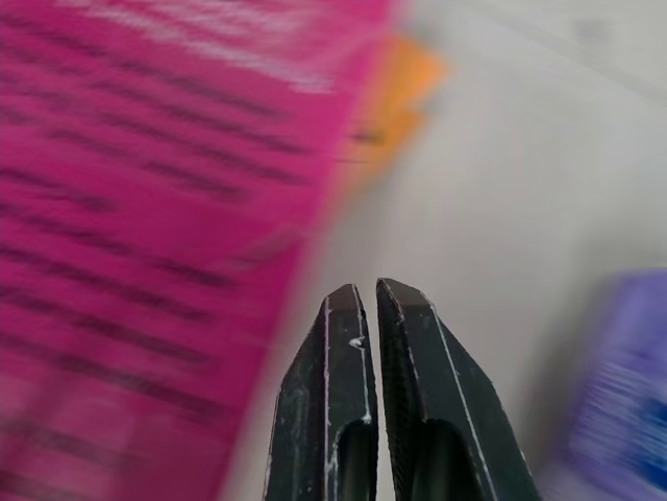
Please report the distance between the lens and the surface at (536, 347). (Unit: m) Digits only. 0.159
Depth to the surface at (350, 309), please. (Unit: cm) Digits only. 7.8
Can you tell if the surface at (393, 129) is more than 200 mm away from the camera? No
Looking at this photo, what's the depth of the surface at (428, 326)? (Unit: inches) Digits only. 2.9
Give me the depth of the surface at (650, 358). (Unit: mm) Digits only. 135
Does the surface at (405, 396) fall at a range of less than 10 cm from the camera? Yes
